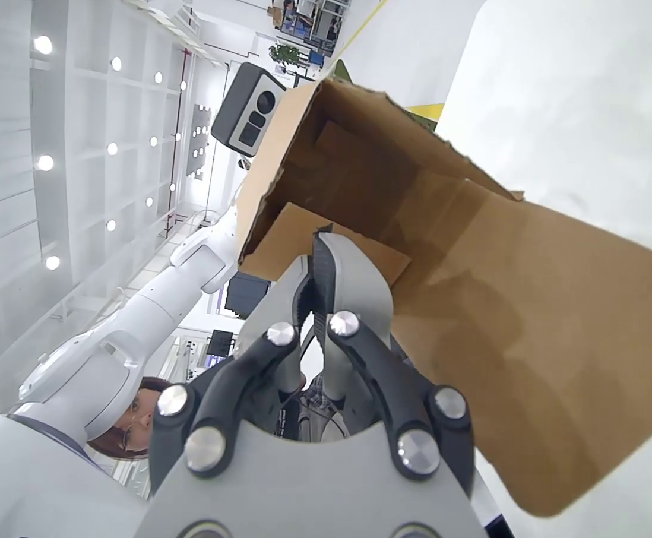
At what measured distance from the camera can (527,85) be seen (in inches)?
12.97

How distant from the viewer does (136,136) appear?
179.37 inches

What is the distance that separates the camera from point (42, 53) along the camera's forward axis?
2783 millimetres

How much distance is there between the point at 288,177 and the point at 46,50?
4847 millimetres

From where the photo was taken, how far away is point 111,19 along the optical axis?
134.02 inches

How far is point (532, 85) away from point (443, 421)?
0.43 meters

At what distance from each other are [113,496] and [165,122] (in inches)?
253.15

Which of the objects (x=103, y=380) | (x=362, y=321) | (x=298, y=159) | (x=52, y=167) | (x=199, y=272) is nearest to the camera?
(x=362, y=321)

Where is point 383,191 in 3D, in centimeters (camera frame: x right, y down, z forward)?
(3.9, -5.4, 19.2)

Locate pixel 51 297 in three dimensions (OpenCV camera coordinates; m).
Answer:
(-3.823, 0.400, 3.772)

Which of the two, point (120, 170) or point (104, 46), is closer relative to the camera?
point (104, 46)

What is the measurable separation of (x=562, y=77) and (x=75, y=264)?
5465 millimetres

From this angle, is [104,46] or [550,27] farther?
[104,46]

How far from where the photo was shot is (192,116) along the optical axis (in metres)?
5.37

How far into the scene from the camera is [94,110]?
11.965 feet

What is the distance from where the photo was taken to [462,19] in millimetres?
1413

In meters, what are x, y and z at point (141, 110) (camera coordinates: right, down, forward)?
(-3.142, -2.686, 4.481)

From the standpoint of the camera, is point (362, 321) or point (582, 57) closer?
point (362, 321)

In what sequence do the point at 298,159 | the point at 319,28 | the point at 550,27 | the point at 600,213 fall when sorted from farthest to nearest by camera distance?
the point at 319,28 → the point at 550,27 → the point at 600,213 → the point at 298,159

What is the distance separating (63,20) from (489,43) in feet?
16.08

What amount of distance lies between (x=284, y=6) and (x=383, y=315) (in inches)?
221.95

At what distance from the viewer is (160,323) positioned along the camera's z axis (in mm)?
450

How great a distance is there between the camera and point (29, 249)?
131.17 inches
